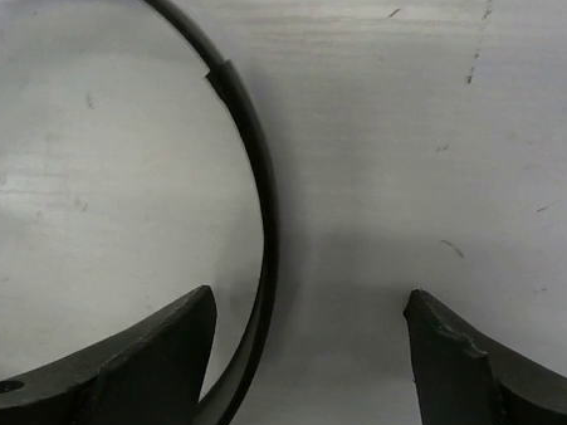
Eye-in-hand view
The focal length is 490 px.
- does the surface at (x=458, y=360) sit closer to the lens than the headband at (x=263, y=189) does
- Yes.
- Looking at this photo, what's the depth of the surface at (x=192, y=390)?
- Roughly 12.7 centimetres.
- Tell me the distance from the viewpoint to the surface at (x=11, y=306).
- Roughly 17.4 centimetres.
